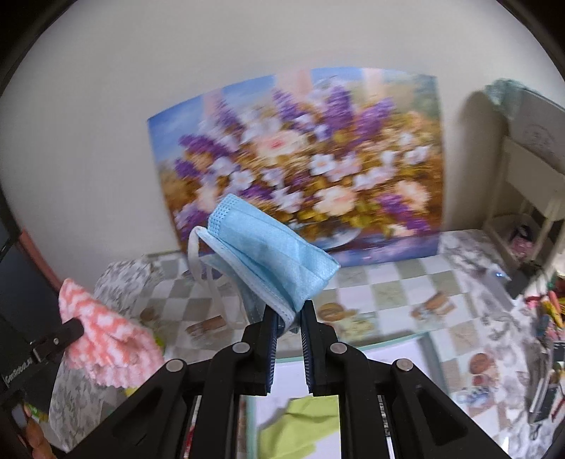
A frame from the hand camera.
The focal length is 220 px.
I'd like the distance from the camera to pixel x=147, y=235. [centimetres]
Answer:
56.9 cm.
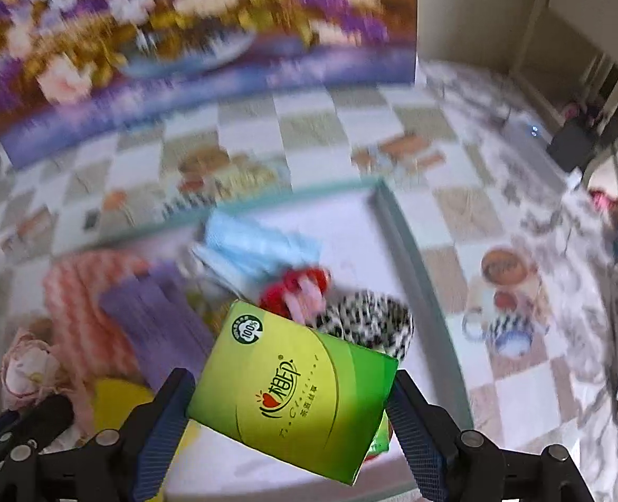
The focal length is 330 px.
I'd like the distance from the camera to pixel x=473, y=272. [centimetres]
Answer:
25.8 cm.
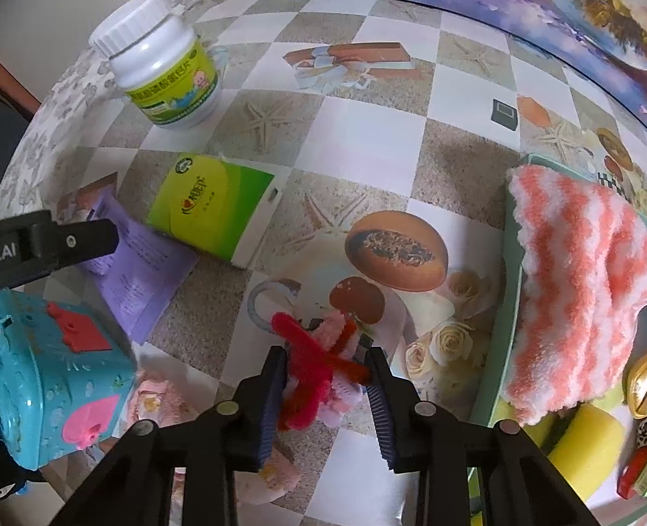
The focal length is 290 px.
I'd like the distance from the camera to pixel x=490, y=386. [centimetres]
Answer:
10.1 cm.
